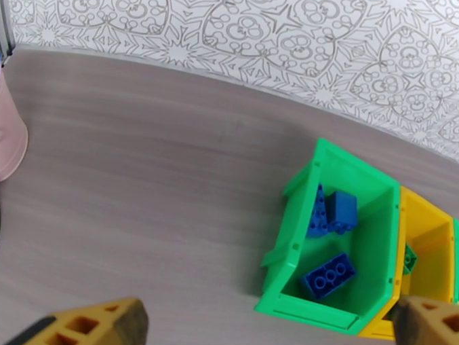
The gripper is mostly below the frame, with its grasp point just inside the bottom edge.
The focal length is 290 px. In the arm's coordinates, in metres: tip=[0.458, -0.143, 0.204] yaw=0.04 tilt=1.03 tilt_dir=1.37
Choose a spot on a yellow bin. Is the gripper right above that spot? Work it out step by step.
Yellow bin: at (425, 227)
Going straight down, the gripper lands at: (190, 320)
Gap right in the image ≈ 0.307 m
Gap up in the image ≈ 0.116 m
Image right, in the arm's axes = (cos(yaw), sin(yaw)) = (cos(0.04), sin(0.04)) = (0.999, 0.040)
Image up, in the arm's axes = (-sin(yaw), cos(yaw)) = (-0.040, 0.999)
Move = gap right × image right + gap up × image up = 0.307 × (0.999, 0.040) + 0.116 × (-0.040, 0.999) = (0.302, 0.128) m
Goal = tip + move = (0.458, -0.143) + (0.302, 0.128) = (0.760, -0.015) m
Length of the move = √(0.302² + 0.128²) = 0.328 m
Lined up (within 0.02 m)? 0.328 ≥ 0.02, so no
